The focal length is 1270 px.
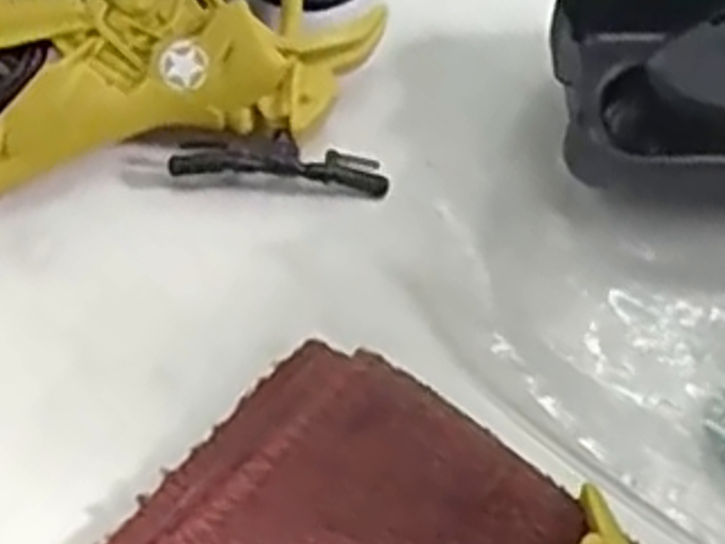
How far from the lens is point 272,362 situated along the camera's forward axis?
0.870 ft

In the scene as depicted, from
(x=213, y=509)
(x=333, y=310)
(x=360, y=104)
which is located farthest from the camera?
(x=360, y=104)

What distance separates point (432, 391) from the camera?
265 millimetres

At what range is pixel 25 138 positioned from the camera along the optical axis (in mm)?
285

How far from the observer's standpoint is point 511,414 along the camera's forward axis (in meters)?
0.261

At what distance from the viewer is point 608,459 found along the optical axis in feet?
0.847

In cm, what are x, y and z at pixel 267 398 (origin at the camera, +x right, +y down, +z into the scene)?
(-2.0, 2.6, 26.1)

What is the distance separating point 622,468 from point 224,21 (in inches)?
5.15

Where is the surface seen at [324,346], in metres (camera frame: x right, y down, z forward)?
(-0.008, 0.016, 0.269)

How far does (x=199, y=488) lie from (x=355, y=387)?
0.124ft

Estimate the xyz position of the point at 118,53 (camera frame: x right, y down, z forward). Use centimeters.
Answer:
(-5.5, -4.9, 29.2)

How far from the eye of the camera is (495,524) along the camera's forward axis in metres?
0.248

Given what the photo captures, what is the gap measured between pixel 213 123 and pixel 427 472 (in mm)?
97

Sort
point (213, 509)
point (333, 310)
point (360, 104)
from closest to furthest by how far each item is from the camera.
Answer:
point (213, 509)
point (333, 310)
point (360, 104)

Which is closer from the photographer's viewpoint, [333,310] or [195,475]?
[195,475]

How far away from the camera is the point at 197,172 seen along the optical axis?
29.3cm

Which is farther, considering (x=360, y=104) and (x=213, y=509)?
(x=360, y=104)

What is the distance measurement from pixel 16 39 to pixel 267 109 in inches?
2.31

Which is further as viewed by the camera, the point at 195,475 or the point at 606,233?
the point at 606,233

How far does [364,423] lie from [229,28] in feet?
0.314

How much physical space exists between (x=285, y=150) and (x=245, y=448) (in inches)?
2.95

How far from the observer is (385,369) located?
0.264 meters

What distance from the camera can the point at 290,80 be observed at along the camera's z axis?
0.288m
